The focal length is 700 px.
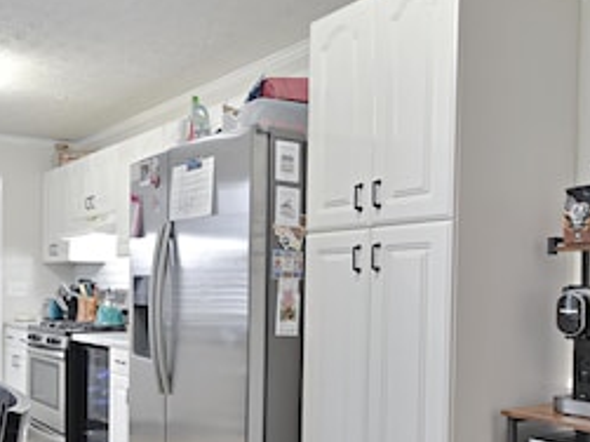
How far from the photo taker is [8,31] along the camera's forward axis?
339 cm

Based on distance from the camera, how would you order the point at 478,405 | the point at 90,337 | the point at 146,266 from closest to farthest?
the point at 478,405
the point at 146,266
the point at 90,337

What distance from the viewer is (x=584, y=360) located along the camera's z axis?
7.28 feet

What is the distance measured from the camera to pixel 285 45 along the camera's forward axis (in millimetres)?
3791

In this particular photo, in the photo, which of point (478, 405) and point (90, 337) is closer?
point (478, 405)

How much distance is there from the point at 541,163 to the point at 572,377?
70 centimetres

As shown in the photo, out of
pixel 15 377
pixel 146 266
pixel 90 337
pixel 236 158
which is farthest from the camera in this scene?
pixel 15 377

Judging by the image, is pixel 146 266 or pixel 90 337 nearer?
pixel 146 266

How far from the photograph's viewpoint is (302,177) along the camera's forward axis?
2.75 meters

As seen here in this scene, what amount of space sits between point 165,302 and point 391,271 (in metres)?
1.02

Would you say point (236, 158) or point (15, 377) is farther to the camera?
point (15, 377)

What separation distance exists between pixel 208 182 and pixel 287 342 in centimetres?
70

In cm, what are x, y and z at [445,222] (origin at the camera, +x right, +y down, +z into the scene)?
(43, 1, 222)

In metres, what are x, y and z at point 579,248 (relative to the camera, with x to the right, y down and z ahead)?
(0.82, 0.10, 2.29)

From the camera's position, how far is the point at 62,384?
429 cm

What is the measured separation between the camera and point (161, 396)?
293 cm

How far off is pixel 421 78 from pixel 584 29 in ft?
2.40

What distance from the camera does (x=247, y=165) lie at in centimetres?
263

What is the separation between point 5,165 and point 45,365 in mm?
1897

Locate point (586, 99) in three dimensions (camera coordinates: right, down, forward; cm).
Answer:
(96, -39, 268)

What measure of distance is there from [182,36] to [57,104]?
1.56 meters

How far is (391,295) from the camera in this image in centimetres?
234

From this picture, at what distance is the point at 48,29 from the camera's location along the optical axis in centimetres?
339
